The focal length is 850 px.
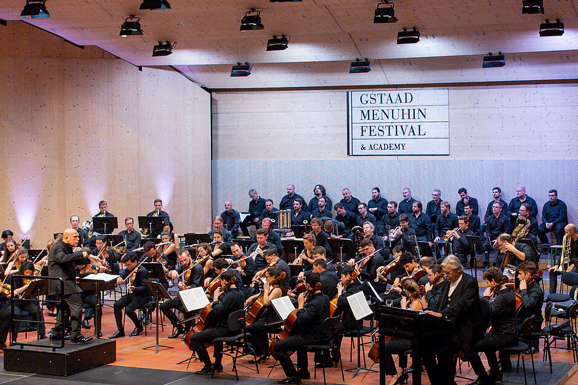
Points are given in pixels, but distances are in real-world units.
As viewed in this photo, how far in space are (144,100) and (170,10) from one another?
4387 mm

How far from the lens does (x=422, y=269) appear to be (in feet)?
34.0

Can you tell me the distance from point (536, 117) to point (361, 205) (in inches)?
190

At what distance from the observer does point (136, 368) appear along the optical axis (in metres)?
9.43

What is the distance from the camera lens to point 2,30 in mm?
17228

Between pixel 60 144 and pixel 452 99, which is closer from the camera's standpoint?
pixel 60 144

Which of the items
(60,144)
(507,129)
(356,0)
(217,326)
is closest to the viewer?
(217,326)

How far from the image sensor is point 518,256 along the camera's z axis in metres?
11.2

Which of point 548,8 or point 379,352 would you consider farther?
point 548,8

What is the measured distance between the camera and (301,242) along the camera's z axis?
50.2 ft

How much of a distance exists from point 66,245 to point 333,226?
246 inches

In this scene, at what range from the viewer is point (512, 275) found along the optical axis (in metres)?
10.9

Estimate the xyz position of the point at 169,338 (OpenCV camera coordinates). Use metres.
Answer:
(-1.68, 2.06, 11.76)

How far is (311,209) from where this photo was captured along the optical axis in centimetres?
1989

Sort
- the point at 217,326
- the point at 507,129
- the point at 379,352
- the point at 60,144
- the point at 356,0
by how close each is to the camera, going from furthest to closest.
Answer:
the point at 507,129 > the point at 60,144 > the point at 356,0 > the point at 217,326 > the point at 379,352

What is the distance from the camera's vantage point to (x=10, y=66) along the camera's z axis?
17232 mm

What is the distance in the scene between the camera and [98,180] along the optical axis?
59.4 feet

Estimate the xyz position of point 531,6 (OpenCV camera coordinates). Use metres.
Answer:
(3.50, -2.71, 12.93)

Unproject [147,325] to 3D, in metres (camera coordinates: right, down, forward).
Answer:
(-2.20, 2.09, 13.02)

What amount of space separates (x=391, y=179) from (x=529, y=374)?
40.7ft

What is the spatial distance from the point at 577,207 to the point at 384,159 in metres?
4.56

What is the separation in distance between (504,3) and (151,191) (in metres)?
8.86

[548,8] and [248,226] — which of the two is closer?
[548,8]
